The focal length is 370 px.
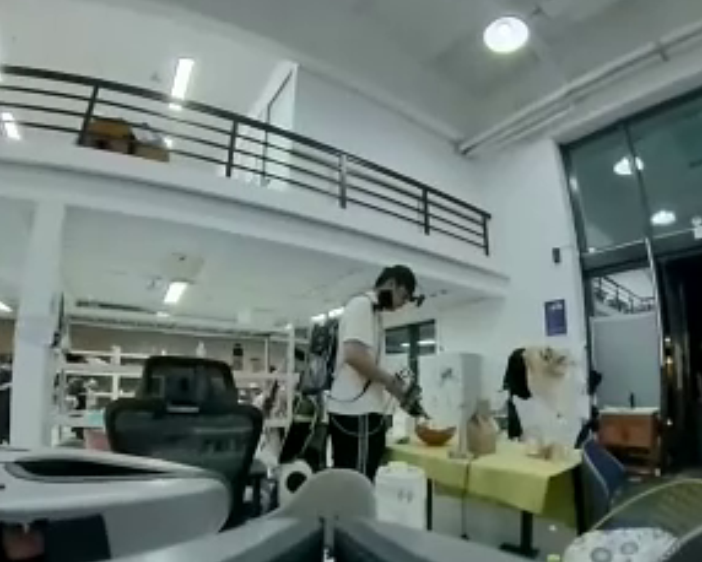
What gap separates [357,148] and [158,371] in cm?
420.3

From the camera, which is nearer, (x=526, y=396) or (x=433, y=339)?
(x=526, y=396)

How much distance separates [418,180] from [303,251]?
2.327 m

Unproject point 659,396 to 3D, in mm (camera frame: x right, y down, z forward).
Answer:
(3612, 1213, 3534)

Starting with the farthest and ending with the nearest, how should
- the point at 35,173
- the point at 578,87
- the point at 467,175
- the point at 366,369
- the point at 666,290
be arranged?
the point at 467,175, the point at 578,87, the point at 666,290, the point at 35,173, the point at 366,369

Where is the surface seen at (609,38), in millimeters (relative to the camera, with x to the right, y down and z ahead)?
(3232, -3129, 3863)

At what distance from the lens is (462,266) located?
4.954 meters

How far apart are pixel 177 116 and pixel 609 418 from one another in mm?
5930

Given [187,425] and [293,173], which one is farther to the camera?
[293,173]

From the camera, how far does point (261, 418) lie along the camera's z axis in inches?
46.48

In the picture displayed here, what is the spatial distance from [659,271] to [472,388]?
9.687 feet

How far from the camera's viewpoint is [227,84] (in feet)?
16.703

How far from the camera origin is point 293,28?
426.3 cm

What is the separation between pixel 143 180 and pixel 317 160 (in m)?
1.934

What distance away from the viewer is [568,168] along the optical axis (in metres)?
5.221

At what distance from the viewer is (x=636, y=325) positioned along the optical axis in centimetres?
397.7

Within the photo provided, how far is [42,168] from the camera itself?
7.978 ft

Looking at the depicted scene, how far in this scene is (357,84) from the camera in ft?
16.165

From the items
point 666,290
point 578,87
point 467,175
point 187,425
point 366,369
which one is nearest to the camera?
point 187,425

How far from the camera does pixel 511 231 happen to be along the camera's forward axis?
5515mm

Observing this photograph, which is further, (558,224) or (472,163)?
(472,163)

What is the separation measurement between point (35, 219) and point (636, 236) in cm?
635.6

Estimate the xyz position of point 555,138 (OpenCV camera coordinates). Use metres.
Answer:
(3.058, -2.189, 5.194)
